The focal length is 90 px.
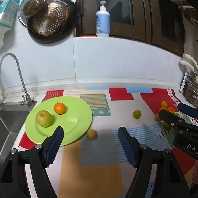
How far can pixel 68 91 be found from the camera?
1.343ft

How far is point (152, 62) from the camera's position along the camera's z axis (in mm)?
409

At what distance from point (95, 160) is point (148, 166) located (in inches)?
6.25

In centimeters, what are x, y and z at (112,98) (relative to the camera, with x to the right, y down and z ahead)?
(5.6, -0.2, 38.8)

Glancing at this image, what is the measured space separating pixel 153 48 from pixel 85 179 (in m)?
0.566

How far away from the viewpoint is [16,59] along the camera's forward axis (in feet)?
0.746

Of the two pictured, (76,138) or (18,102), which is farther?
(18,102)

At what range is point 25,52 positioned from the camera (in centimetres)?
29.7

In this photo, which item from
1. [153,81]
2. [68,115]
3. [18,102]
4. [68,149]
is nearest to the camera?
[68,149]

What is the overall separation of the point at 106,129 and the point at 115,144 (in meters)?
0.054

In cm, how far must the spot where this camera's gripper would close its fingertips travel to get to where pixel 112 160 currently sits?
11.5

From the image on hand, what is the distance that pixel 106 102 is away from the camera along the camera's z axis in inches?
14.43

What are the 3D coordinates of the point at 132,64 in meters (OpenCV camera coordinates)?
(0.165, -0.164, 0.412)

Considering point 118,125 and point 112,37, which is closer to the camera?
point 118,125

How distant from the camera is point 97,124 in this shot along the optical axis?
26.7cm

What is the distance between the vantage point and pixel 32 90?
39.7 centimetres

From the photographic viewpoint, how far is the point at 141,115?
1.004 ft

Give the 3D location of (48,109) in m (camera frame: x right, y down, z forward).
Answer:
(-0.184, 0.036, 0.304)

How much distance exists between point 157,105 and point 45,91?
53.0cm

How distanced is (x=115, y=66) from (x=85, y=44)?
16.7 centimetres

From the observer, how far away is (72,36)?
1.024 ft

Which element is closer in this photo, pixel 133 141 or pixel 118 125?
pixel 133 141

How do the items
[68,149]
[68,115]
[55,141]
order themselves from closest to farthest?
[55,141] < [68,149] < [68,115]

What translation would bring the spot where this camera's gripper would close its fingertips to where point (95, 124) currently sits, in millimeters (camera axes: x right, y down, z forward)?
(2, 34, 140)

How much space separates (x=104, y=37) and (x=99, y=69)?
0.151 meters

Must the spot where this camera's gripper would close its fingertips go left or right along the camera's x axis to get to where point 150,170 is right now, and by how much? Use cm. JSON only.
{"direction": "right", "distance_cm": 5.1}

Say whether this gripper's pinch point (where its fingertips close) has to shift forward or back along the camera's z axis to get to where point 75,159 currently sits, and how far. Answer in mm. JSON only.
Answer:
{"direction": "forward", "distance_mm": 45}
